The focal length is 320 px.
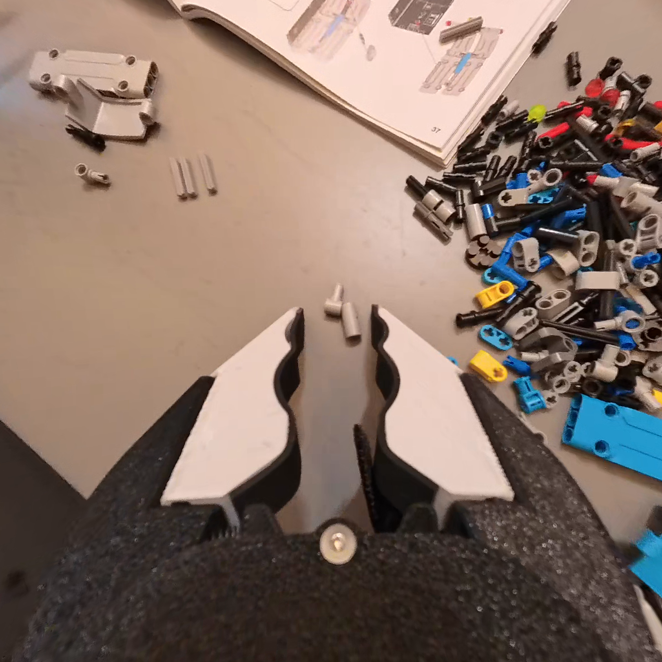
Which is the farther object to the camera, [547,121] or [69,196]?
[69,196]

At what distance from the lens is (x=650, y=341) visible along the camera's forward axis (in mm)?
129

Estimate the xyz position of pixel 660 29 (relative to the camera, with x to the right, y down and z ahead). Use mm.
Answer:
(176, -160, 167)

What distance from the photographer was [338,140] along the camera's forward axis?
17.7 cm

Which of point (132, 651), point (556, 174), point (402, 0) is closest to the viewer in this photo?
point (132, 651)

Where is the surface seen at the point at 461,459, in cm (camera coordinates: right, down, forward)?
(2.9, 2.8, 6.7)

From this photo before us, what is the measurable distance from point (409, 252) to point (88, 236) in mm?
175

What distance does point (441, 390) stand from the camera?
0.281 ft

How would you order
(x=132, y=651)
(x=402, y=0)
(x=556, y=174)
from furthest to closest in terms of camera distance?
(x=402, y=0) > (x=556, y=174) > (x=132, y=651)

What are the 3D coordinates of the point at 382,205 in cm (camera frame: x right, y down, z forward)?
(2.8, -6.5, 16.7)

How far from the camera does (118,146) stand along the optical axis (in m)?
0.190

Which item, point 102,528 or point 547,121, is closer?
point 102,528

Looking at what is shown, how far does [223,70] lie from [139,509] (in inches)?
9.03

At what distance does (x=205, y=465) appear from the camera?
0.068 metres

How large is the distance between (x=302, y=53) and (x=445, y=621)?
0.773ft

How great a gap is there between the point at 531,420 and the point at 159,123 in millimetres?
253

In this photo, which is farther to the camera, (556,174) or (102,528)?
(556,174)

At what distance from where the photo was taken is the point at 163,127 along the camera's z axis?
19.0 centimetres

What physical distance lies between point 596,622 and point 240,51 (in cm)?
27.1

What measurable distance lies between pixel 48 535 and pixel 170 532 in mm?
133

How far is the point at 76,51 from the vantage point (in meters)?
0.197

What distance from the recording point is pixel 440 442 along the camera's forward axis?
7.1 centimetres

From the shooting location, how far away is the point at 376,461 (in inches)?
3.10
